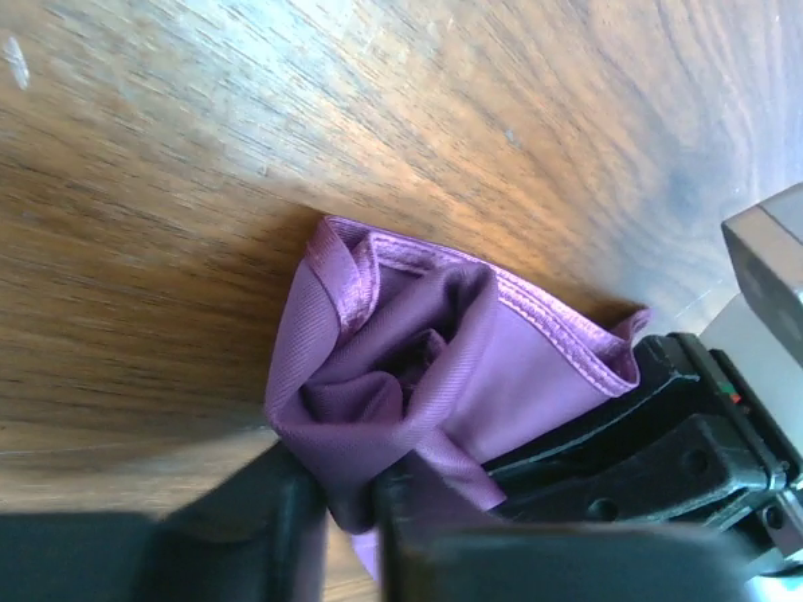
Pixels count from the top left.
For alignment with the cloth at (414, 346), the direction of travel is right.
